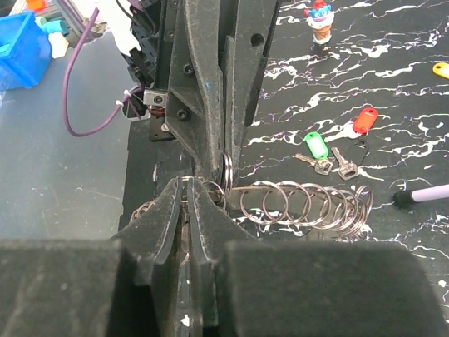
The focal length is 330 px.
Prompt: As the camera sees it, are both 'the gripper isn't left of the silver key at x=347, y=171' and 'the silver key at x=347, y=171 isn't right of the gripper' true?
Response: no

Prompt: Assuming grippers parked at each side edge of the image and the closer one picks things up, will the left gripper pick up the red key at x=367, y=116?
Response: no

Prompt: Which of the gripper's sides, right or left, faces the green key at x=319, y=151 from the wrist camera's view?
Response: right

